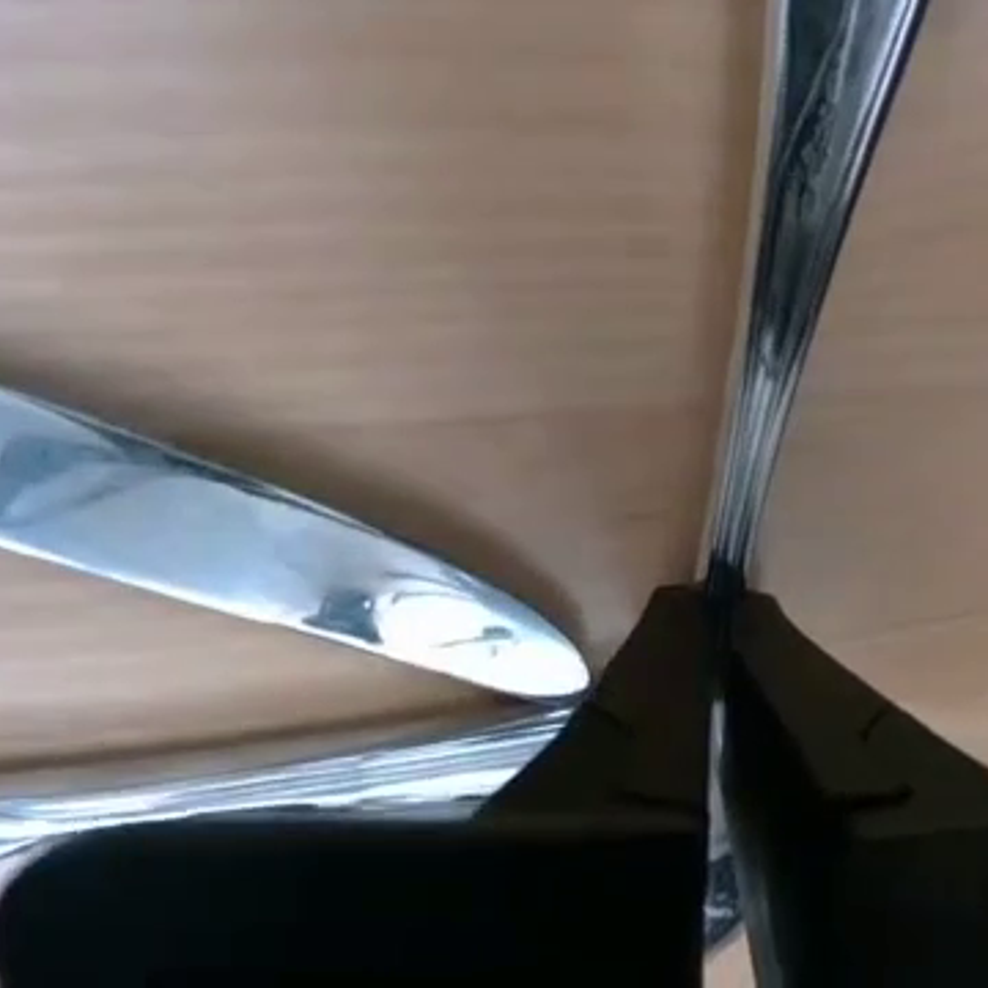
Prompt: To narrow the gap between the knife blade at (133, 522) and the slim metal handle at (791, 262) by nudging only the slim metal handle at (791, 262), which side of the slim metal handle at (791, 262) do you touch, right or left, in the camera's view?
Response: right

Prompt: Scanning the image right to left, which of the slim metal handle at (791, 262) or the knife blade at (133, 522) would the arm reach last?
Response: the knife blade

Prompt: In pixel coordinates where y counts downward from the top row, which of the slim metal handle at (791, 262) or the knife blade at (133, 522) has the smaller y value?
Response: the slim metal handle

